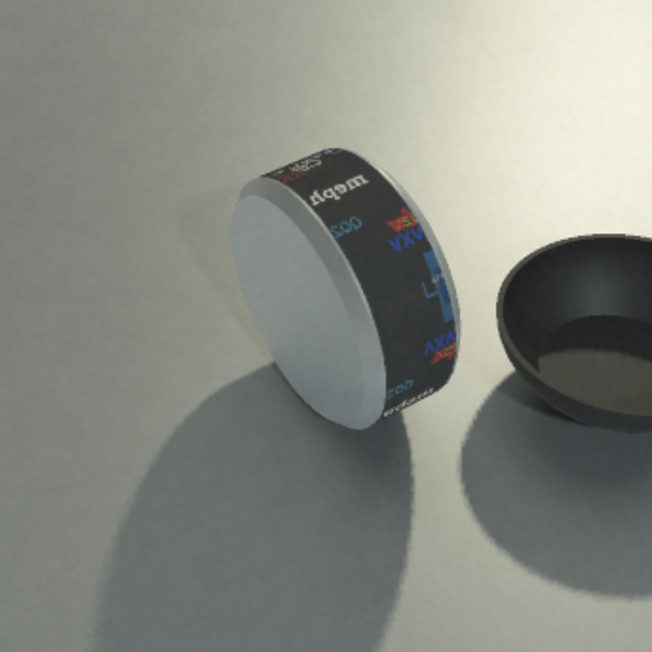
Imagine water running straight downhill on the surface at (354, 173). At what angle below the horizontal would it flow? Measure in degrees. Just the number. 1
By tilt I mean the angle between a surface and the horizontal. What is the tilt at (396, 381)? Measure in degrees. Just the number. 89
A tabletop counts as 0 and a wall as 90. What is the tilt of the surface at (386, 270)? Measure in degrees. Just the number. 44
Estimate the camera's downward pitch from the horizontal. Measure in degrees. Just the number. 45
